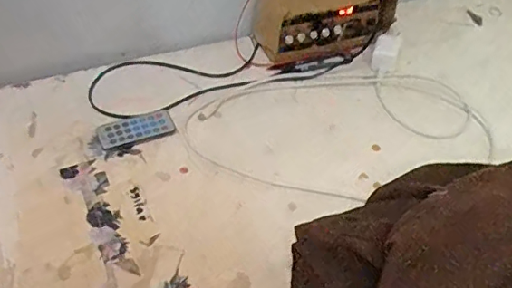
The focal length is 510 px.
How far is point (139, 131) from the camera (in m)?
0.59
